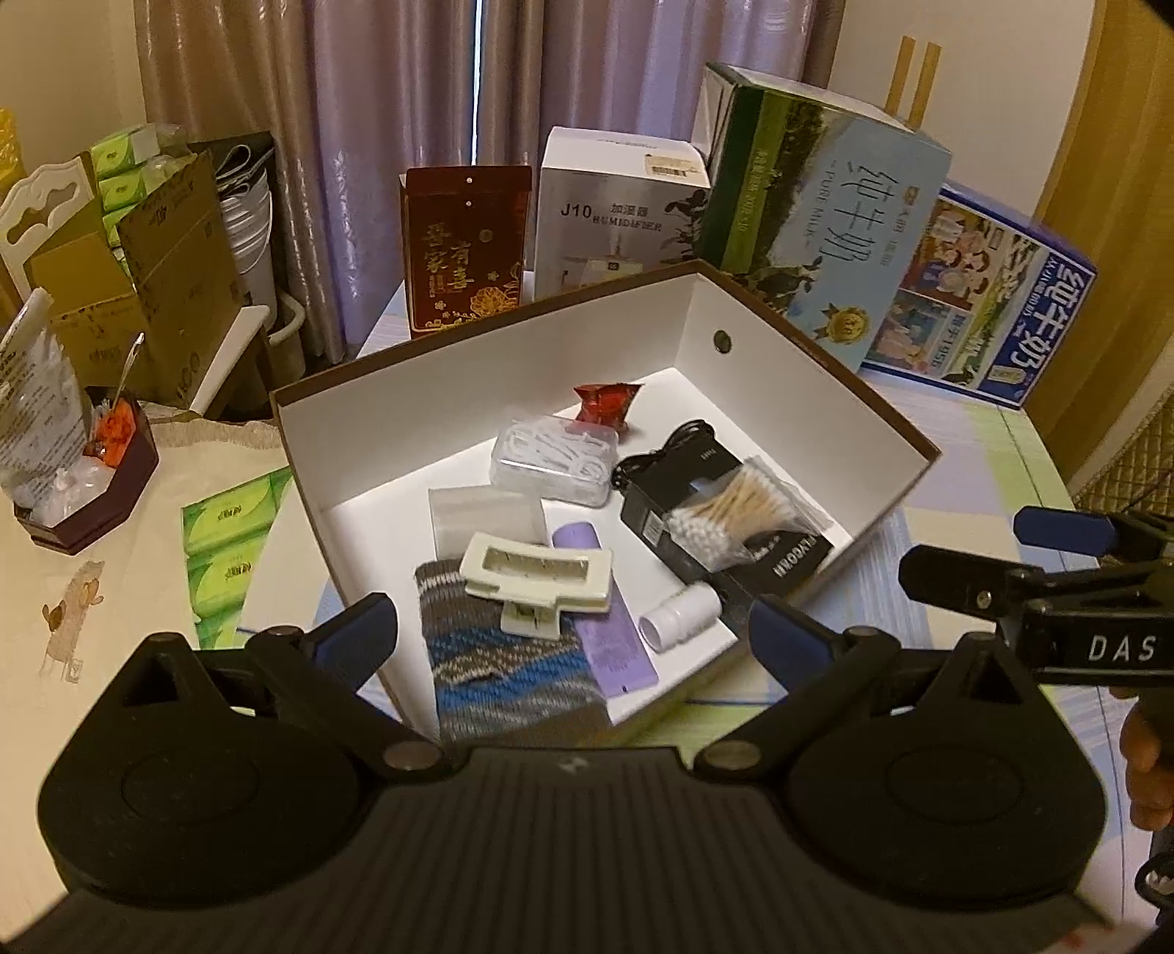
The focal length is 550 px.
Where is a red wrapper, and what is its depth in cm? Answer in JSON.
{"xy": [605, 402], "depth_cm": 39.5}
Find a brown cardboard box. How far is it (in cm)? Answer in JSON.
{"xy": [185, 296], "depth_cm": 82.0}
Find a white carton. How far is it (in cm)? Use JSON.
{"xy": [621, 203], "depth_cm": 39.3}
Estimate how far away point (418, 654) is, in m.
0.309
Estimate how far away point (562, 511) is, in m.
0.390
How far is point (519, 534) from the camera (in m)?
0.347
